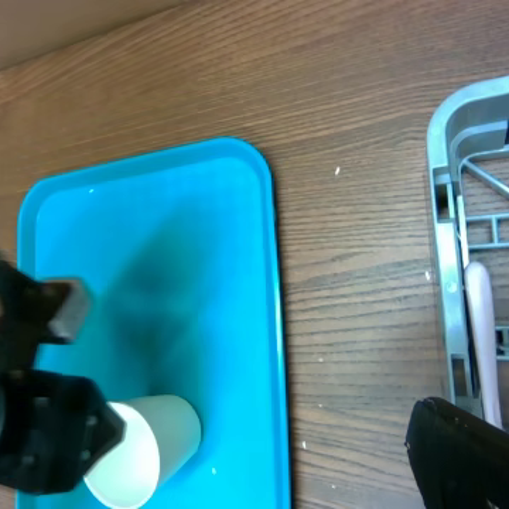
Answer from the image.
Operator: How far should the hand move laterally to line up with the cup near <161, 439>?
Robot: 2.4 centimeters to the left
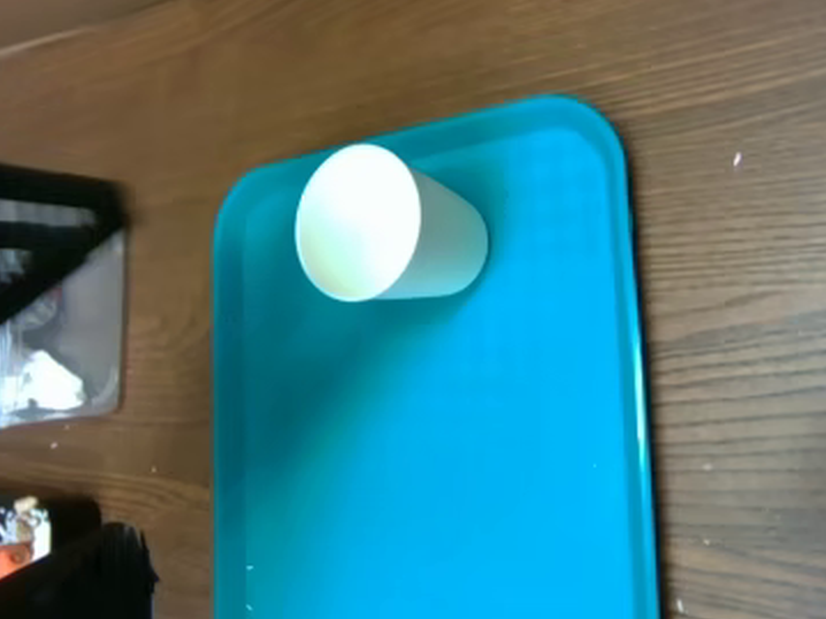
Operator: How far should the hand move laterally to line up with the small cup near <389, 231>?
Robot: 5.2 centimeters to the left
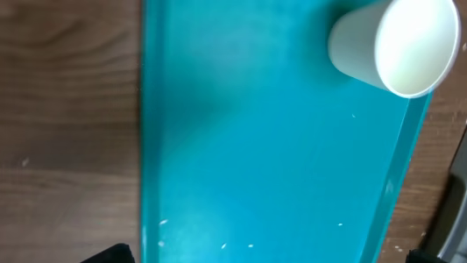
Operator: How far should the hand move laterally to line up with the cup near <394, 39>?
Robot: 9.2 centimeters to the right
